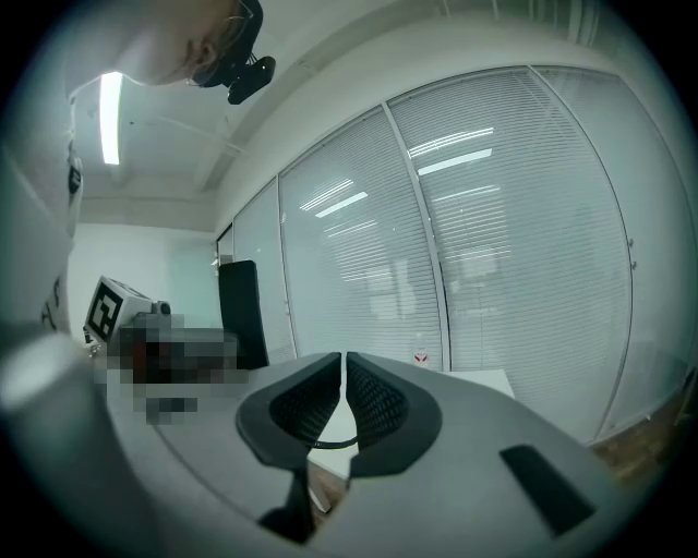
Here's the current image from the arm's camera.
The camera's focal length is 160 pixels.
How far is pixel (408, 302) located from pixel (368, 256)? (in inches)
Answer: Straight line: 13.2 in.
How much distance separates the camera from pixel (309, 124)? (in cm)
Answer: Roughly 114.9 cm from the viewpoint.
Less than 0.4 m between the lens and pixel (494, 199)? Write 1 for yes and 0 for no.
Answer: 0
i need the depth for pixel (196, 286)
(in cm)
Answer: Its depth is about 207.5 cm.
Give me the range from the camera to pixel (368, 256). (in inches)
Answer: Approximately 36.4 in.
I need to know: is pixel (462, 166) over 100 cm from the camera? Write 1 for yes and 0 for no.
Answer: 0
